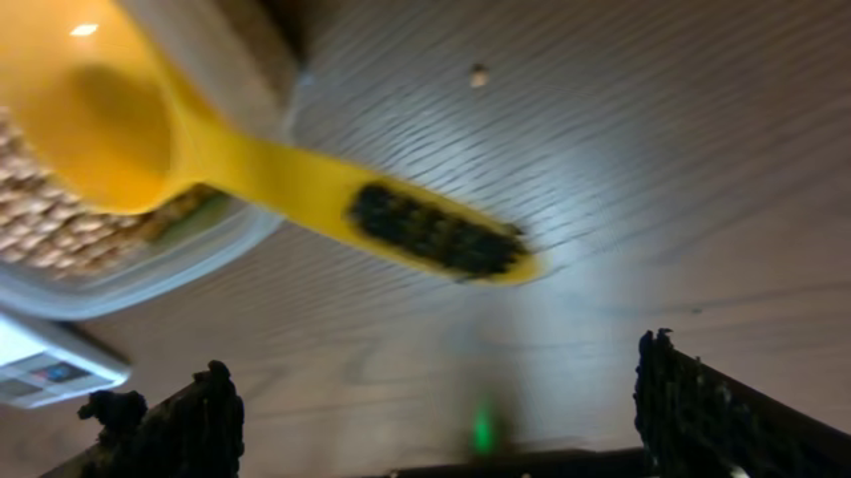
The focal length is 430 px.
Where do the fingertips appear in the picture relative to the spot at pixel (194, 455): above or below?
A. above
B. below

A.

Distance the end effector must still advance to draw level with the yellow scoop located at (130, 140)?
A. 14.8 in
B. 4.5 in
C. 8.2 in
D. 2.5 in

D.

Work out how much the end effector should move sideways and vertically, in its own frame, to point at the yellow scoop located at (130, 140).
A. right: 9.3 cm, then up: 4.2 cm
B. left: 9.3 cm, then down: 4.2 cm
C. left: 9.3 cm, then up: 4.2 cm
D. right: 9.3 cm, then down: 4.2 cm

C.

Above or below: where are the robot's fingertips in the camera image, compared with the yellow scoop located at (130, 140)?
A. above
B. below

B.

